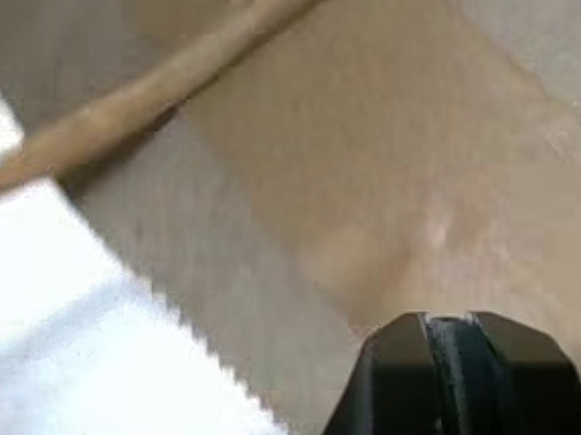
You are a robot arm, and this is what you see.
The distance between the lens and the point at (258, 239) is 10.8 centimeters.
Between the point at (351, 389) and the point at (357, 274), the distance is 3.2 centimeters.
The point at (563, 217) has a depth from the camera of 11.5 centimeters.
In the depth comparison of the point at (351, 389) and the point at (385, 140), the closer one is the point at (351, 389).
Of the point at (549, 401) and the point at (523, 142), the camera is farther from the point at (523, 142).
